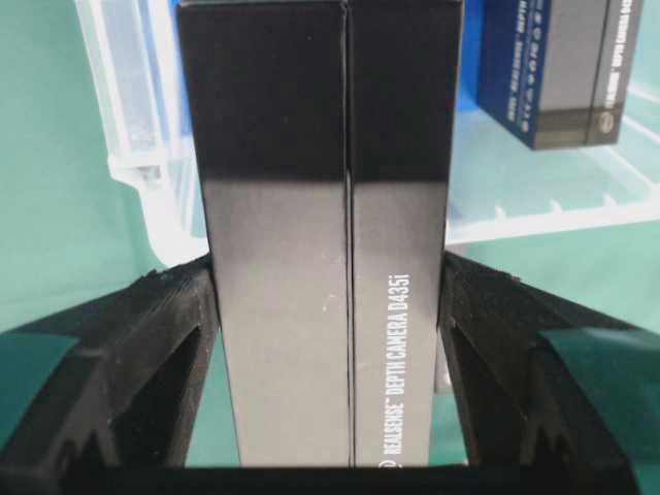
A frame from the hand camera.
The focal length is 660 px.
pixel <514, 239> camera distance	53.1 centimetres.
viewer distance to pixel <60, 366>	9.4 centimetres.
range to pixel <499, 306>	11.6 centimetres.
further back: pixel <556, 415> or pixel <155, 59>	Pixel <155, 59>.
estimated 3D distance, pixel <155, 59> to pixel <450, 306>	19.7 centimetres.
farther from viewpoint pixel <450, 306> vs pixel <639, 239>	Pixel <639, 239>.
